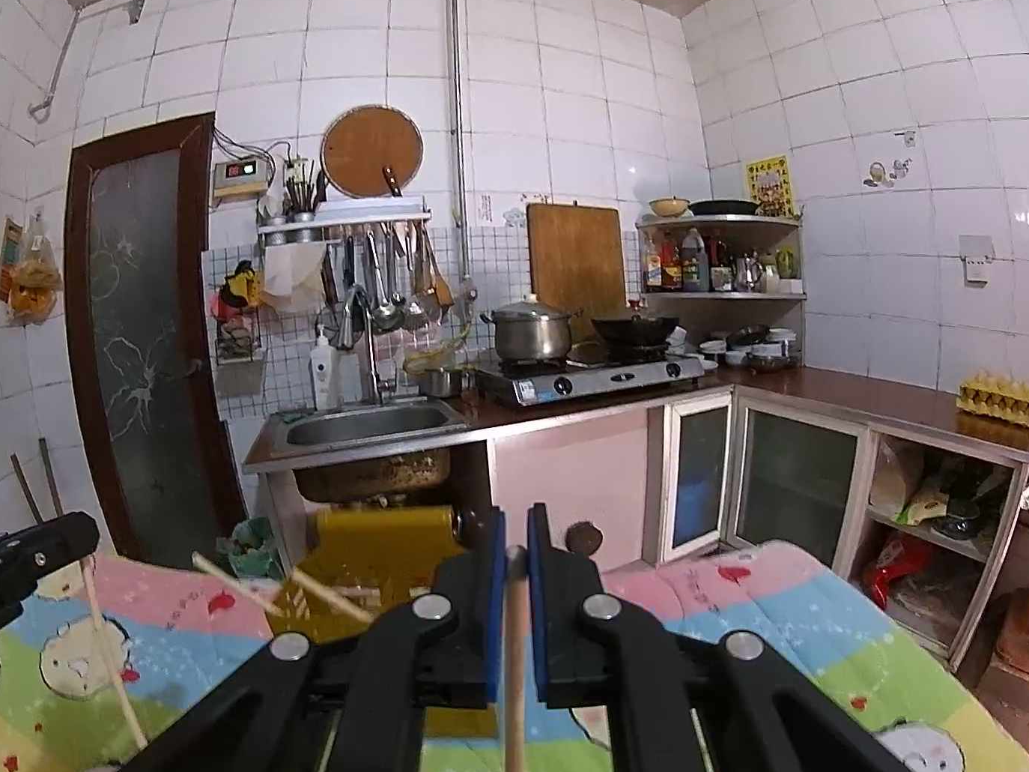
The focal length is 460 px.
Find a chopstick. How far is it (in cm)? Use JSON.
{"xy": [272, 610], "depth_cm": 25.6}
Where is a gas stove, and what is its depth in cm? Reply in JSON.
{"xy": [538, 383], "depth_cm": 128.2}
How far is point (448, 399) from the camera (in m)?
1.50
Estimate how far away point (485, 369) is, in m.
1.52
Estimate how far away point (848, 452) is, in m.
1.08
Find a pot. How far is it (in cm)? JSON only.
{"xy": [530, 329], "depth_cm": 137.0}
